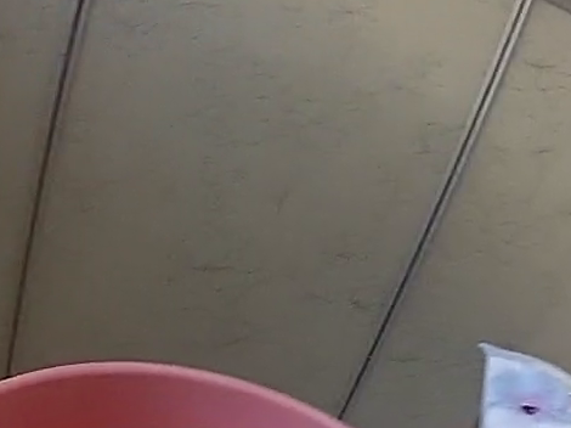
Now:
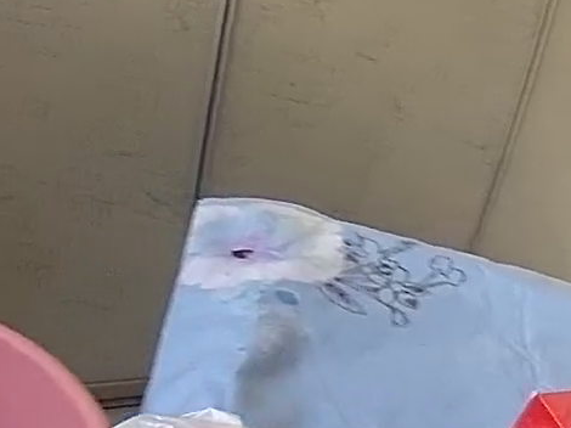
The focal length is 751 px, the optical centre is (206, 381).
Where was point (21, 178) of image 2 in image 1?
[241, 254]
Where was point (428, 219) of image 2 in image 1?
out of view
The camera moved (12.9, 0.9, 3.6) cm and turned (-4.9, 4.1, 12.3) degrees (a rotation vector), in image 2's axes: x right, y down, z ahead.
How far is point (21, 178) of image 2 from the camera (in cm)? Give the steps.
Same point in image 1: (241, 254)
Lens distortion: too large to triangulate
Estimated depth: about 70.0 cm
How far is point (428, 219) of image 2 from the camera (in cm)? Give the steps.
Same point in image 1: out of view, so can't triangulate
Estimated depth: about 89.0 cm
